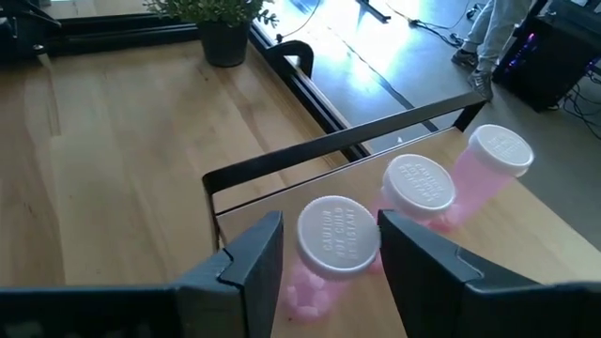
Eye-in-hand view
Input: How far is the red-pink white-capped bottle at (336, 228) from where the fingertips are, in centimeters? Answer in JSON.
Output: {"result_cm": 1.1}
